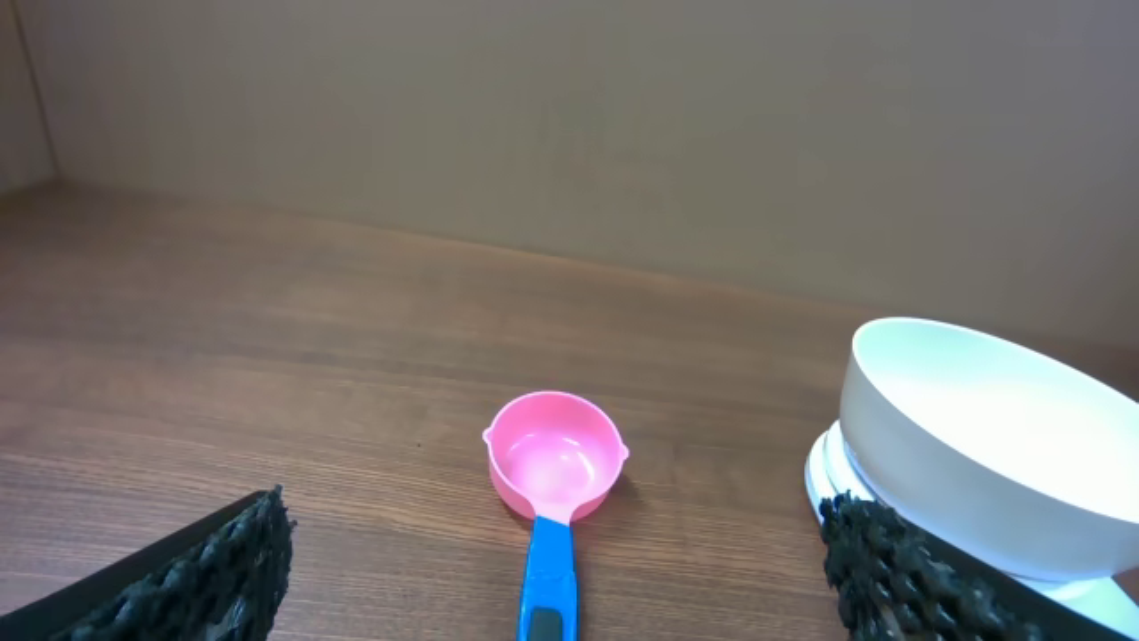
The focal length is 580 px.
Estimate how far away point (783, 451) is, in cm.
39.8
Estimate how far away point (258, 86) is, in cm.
55.8
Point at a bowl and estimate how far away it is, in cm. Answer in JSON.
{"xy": [993, 437], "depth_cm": 36.4}
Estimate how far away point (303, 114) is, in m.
0.570
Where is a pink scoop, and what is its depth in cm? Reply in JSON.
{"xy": [556, 447], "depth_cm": 34.5}
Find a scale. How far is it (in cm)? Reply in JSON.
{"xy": [1093, 597], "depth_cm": 29.6}
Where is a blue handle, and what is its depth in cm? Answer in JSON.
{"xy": [547, 608], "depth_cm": 24.7}
